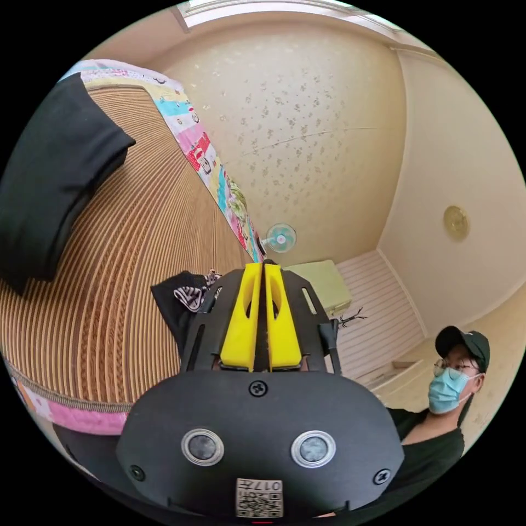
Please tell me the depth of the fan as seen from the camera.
6.6 feet.
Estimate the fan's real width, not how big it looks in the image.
1.3 feet.
